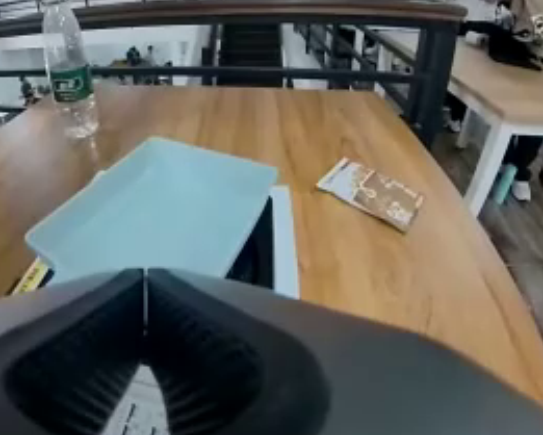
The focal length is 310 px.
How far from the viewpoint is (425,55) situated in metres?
0.988

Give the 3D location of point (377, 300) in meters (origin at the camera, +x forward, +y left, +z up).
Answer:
(0.402, -0.125, -0.099)

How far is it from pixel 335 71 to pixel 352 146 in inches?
17.11

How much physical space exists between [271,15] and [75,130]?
0.635 meters

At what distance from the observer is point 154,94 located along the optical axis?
2.523 ft

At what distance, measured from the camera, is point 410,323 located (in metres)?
0.383

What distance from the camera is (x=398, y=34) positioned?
5.063 ft

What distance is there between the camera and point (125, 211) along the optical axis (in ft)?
0.986

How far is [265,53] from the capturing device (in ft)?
16.074

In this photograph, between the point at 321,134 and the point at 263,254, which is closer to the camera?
the point at 263,254

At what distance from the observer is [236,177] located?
1.095 ft

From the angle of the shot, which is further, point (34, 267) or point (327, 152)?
point (327, 152)

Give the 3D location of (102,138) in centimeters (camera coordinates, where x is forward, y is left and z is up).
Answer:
(58.9, 35.1, 15.5)

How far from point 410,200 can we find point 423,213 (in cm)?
3.0

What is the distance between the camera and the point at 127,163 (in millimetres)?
315

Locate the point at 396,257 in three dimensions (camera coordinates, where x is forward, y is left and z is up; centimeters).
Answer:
(45.5, -16.6, -5.6)

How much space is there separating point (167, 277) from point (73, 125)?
609mm

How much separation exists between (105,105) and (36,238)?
616mm

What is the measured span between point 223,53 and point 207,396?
5450 millimetres

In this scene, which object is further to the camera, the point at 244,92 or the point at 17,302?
the point at 244,92

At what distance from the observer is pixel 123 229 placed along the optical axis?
0.285m

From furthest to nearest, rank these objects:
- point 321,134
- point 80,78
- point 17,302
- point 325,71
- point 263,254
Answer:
1. point 325,71
2. point 321,134
3. point 80,78
4. point 263,254
5. point 17,302

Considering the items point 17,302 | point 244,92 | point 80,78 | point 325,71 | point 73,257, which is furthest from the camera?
point 325,71
